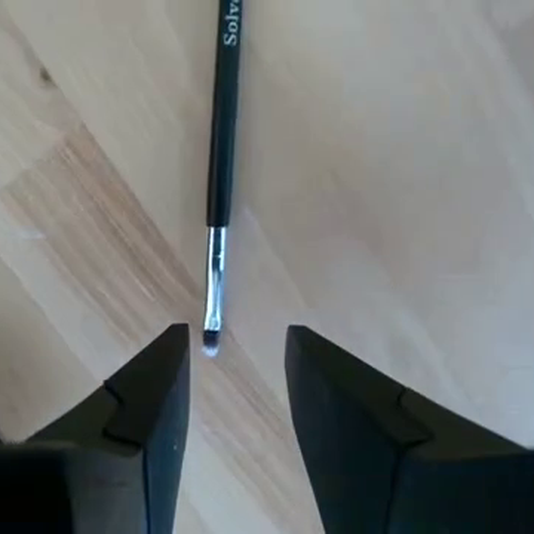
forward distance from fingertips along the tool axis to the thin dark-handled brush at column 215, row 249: 3.0 cm
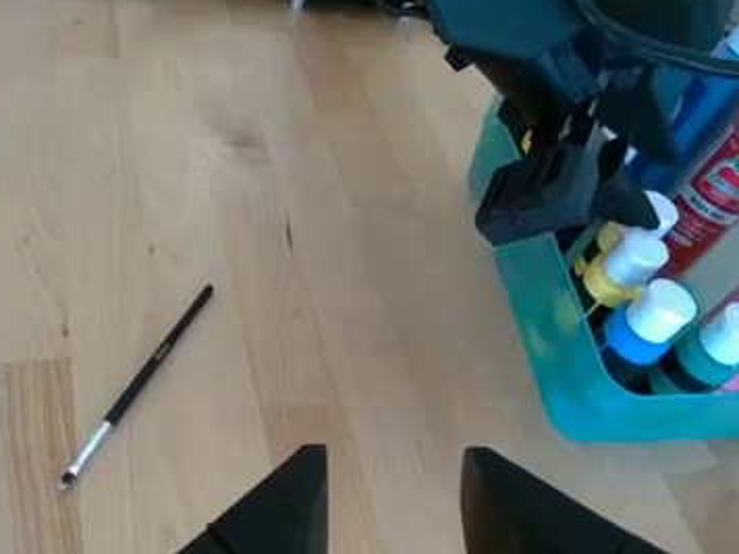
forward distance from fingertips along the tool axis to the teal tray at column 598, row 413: 24.4 cm
